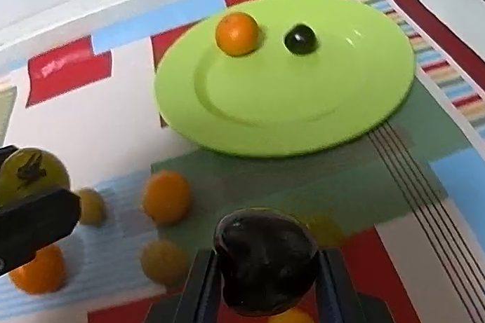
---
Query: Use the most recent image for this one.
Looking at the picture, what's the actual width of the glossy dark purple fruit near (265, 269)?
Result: 0.026 m.
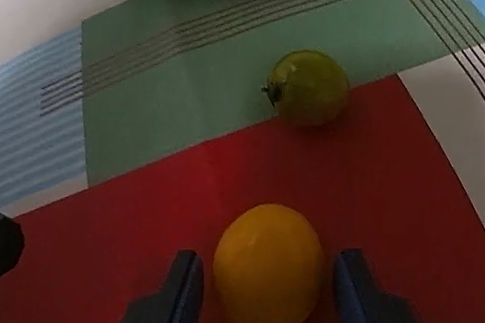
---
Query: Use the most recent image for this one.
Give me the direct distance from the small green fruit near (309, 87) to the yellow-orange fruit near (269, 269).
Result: 0.065 m.
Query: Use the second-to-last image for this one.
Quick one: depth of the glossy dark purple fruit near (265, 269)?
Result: 0.103 m.
